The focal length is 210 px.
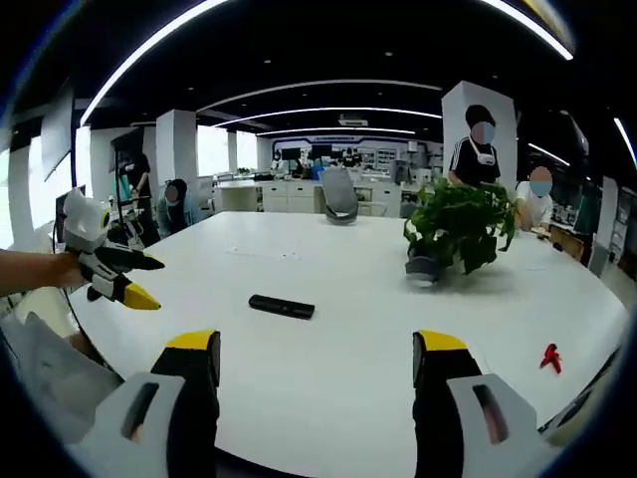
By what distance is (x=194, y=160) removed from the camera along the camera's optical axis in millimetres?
3987

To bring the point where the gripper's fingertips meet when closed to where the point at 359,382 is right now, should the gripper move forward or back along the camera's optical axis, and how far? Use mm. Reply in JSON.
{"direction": "forward", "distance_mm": 138}

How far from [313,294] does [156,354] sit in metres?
0.386

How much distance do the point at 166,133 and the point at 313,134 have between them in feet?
12.055

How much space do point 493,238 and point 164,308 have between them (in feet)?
2.904

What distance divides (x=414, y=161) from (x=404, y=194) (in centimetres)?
276.9

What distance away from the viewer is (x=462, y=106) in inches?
69.86

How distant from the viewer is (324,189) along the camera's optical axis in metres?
1.638

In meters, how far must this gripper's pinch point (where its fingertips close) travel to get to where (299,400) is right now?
0.212

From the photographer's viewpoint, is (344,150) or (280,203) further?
(344,150)

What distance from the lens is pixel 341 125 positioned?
4878mm

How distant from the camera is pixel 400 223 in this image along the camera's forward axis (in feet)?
3.399

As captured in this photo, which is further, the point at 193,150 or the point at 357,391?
the point at 193,150

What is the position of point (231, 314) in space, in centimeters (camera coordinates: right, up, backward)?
(-19.1, -16.5, -41.9)

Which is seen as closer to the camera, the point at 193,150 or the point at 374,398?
the point at 374,398

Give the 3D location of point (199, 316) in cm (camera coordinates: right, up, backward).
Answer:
(-26.7, -17.3, -40.0)

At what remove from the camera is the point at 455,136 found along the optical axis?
7.150ft

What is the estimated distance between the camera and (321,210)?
285.3 cm

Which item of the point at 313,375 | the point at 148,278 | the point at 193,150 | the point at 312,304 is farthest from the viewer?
the point at 193,150

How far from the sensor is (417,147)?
455.8cm

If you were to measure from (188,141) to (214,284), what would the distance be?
4729 millimetres

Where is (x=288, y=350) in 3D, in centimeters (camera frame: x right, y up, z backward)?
(-5.2, -19.6, -33.4)

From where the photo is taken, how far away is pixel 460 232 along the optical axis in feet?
1.530

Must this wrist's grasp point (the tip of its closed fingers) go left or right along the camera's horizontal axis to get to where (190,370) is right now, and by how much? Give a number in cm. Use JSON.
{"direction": "left", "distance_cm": 6.6}

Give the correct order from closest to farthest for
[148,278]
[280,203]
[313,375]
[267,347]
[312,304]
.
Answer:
[313,375]
[267,347]
[312,304]
[148,278]
[280,203]

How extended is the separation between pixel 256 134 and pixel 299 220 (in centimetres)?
534.7

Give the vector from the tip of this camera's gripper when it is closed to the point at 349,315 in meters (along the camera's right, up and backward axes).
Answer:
(0.057, -0.105, -0.296)
